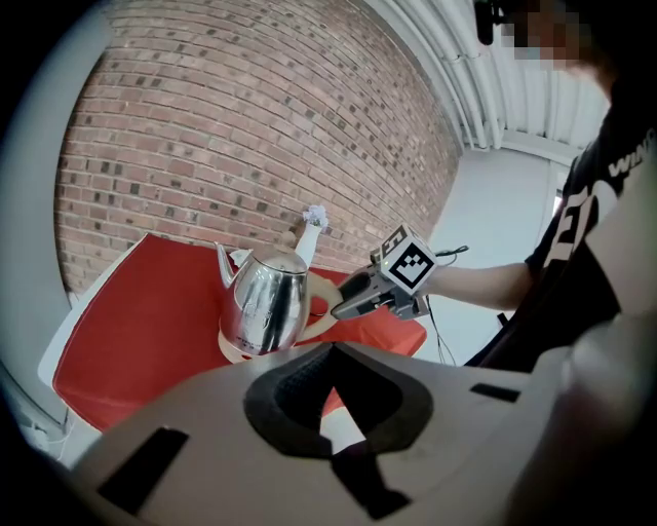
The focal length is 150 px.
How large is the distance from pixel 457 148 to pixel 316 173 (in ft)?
6.063

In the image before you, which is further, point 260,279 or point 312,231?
point 312,231

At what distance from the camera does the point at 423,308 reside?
0.266 m

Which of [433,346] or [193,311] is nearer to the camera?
[193,311]

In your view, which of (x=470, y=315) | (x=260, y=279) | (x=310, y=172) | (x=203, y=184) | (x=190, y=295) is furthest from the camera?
(x=470, y=315)

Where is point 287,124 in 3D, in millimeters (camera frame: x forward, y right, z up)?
(515, -179, 587)

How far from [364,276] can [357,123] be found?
2.791ft

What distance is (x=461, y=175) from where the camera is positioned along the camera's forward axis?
4.485 feet

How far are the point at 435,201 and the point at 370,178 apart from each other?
0.993m

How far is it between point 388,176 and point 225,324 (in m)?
1.117

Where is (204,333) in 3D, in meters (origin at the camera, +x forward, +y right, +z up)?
(0.242, -0.249, -0.140)

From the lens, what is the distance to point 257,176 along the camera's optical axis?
1.829 feet

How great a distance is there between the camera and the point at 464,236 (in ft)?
4.384

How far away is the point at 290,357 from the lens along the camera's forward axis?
0.258 feet

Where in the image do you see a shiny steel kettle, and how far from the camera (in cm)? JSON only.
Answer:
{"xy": [265, 303], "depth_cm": 21.2}

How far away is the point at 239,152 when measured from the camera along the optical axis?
0.480 meters

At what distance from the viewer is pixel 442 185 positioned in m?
1.316

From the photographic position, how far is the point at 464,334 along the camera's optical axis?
3.724ft
